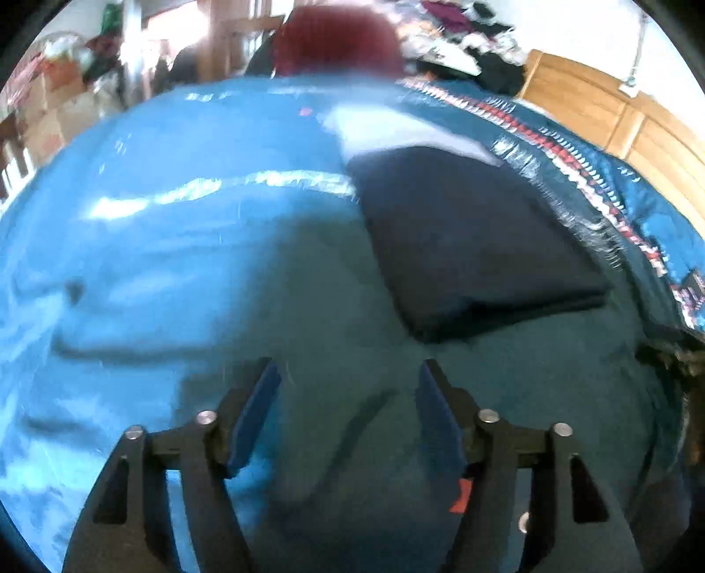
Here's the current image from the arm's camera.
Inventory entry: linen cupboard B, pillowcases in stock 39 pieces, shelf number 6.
Operator: How far does the camera sit from the folded dark garment at pixel (x=476, y=246) in cm? Round it.
Robot: 18 centimeters
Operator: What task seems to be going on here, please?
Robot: Folding a piece of clothing
Operator: Is the point at (x=530, y=284) more distant from the camera than 29 centimeters? Answer yes or no.
Robot: no
Operator: Tell me how far into the scene the point at (x=343, y=507) sits, measured from the camera. In cm, please. Round it.
Robot: 10 centimeters
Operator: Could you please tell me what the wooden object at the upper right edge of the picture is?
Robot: It looks like the wooden headboard or end panel of a bed.
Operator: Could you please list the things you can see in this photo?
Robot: I can see a bed with a blue cover, a folded dark cloth, a wooden headboard, cardboard boxes, a pile of clothes and two gripper jaws.
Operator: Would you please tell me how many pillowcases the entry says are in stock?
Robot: The entry says there are 39 pillowcases in stock.
